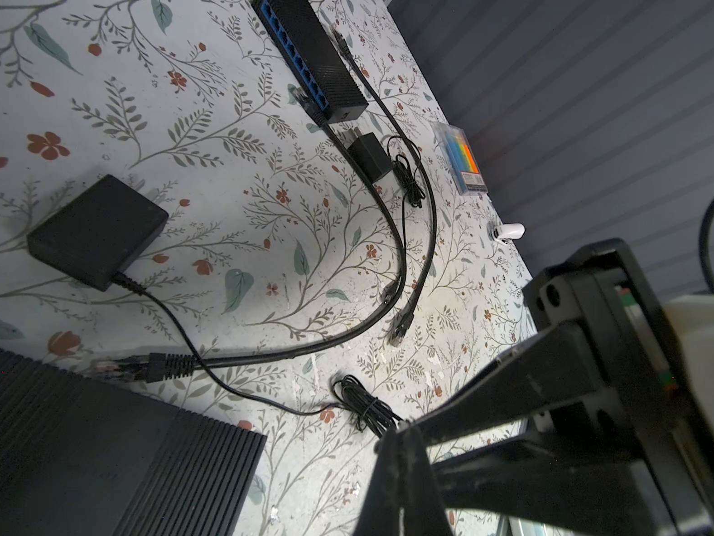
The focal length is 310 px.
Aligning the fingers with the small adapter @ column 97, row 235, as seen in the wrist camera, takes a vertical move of 3.2 cm up.
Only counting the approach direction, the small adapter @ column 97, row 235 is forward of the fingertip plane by 9.2 cm.
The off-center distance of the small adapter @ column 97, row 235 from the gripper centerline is 15.8 cm to the left.
